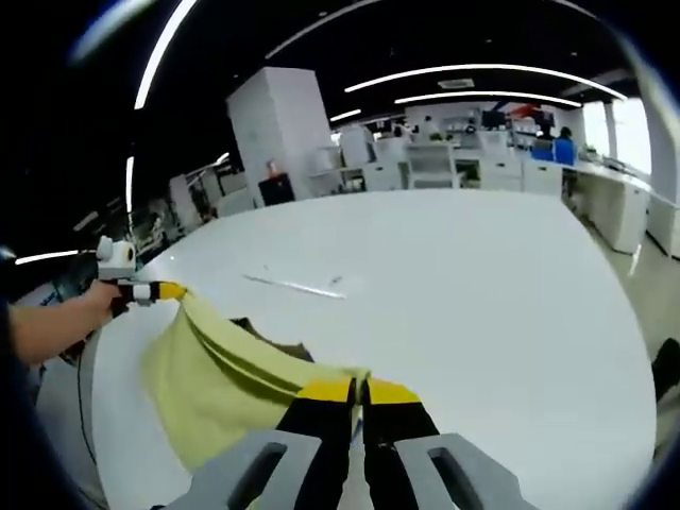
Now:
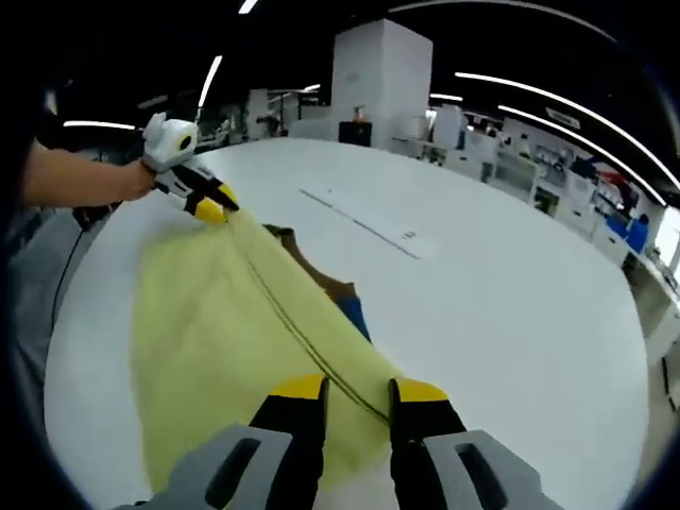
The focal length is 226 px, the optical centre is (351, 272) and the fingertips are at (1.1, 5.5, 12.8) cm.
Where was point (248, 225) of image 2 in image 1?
[213, 319]
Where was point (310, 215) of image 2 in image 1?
[259, 296]
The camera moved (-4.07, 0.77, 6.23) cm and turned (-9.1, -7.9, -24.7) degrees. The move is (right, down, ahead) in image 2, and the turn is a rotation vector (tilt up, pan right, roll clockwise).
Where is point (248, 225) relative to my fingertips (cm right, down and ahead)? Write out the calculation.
In image 1: (213, 319)
Lens distortion: too large to triangulate
Depth ~ 25.3 cm
Right of the camera ~ -12.7 cm
Down from the camera ~ -5.8 cm
From the fingertips = (right, down, depth) - fingertips = (-12.7, -5.8, 25.3) - (1.1, 5.5, 12.8) = (-13.8, -11.3, 12.5) cm
Between the fingers? no
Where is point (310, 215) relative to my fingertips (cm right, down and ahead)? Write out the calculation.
In image 1: (259, 296)
Lens distortion: too large to triangulate
Depth ~ 31.5 cm
Right of the camera ~ -5.9 cm
Down from the camera ~ -8.3 cm
From the fingertips = (right, down, depth) - fingertips = (-5.9, -8.3, 31.5) - (1.1, 5.5, 12.8) = (-7.0, -13.8, 18.7) cm
Between the fingers? no
